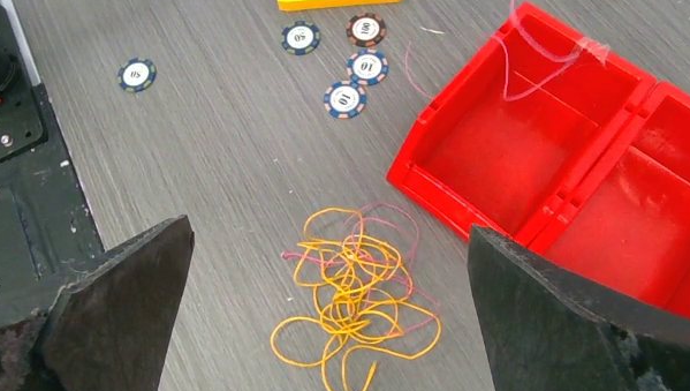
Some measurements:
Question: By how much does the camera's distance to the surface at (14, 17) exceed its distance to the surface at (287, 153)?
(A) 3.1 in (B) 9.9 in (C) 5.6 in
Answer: A

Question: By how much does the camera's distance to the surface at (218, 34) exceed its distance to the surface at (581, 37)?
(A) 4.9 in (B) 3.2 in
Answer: A

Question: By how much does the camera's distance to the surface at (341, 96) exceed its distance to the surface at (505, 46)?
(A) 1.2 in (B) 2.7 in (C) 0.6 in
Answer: B

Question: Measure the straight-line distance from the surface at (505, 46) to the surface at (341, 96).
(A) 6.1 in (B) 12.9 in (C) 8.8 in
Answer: A

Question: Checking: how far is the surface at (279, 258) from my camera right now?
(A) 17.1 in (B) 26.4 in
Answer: A

